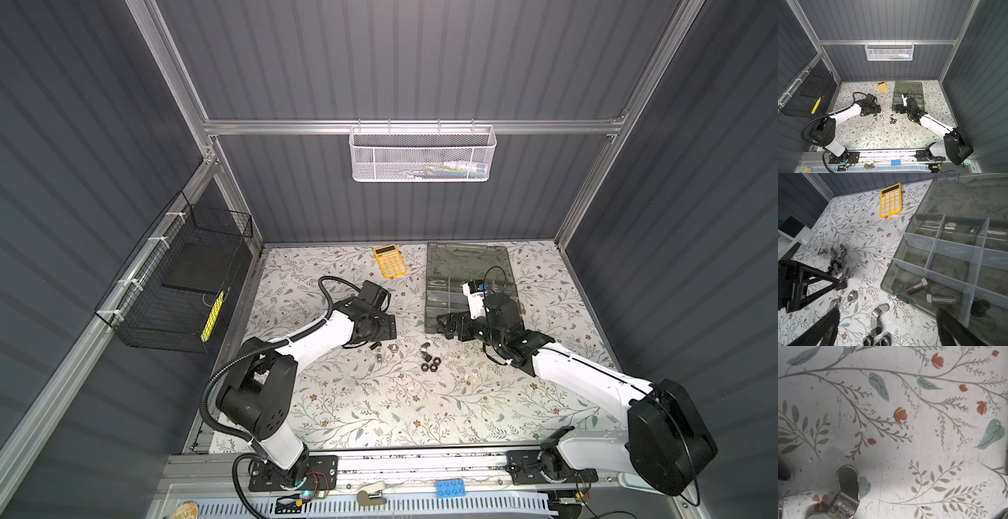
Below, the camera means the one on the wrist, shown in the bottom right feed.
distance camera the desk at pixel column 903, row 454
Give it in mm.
Roughly 158 millimetres from the viewpoint.
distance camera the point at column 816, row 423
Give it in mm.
Roughly 140 millimetres from the viewpoint.
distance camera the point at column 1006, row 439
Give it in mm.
Roughly 189 millimetres from the viewpoint.
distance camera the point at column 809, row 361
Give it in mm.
Roughly 141 millimetres from the viewpoint.
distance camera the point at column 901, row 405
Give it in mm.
Roughly 160 millimetres from the viewpoint.
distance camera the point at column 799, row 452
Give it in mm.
Roughly 135 millimetres from the viewpoint.
